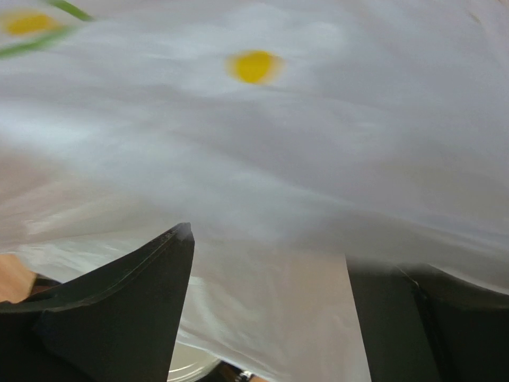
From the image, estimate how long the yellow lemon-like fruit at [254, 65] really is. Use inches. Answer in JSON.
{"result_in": 1.7}
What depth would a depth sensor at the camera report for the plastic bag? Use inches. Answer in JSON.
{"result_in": 12.0}
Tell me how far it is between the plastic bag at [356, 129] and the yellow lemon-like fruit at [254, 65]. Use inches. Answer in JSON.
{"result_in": 4.1}
